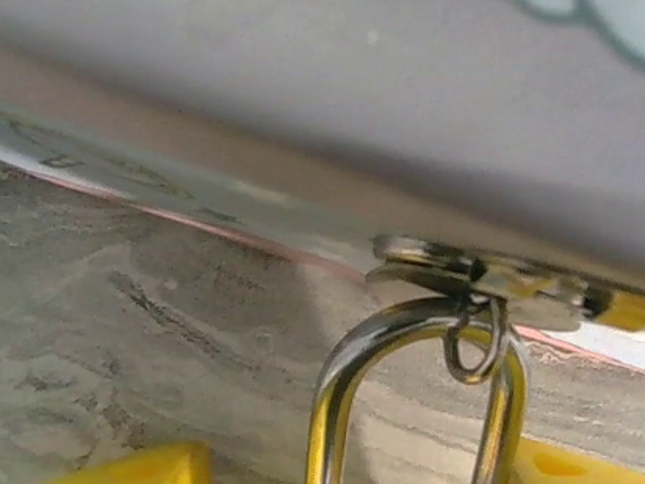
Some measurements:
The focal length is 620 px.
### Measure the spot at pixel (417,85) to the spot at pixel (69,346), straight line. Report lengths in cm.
7.8

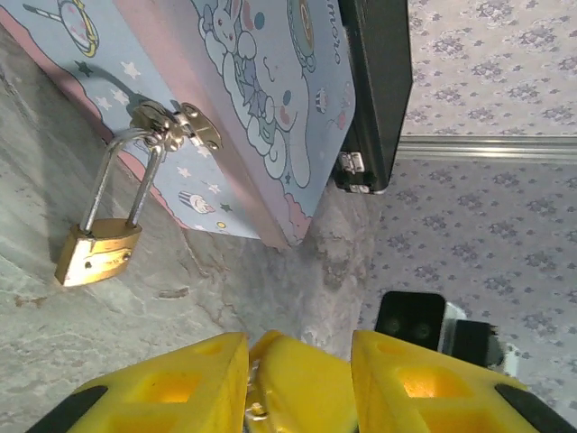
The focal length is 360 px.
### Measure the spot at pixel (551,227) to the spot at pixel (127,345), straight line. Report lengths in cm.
76.7

